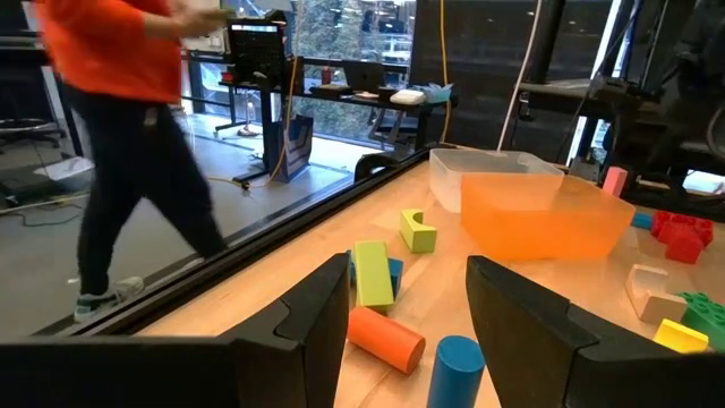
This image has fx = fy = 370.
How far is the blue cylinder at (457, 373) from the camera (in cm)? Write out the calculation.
Physical span ≈ 2.7 cm
Edge pixels: (433, 369), (480, 378)
Span in the image = √((480 − 433)² + (378 − 369)²) = 48 px
Depth = focal length × physical span ÷ span in the image = 370 × 2.7 ÷ 48 = 20.8 cm
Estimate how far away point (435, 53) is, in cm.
309.8
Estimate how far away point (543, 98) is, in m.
1.06
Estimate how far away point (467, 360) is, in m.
0.21
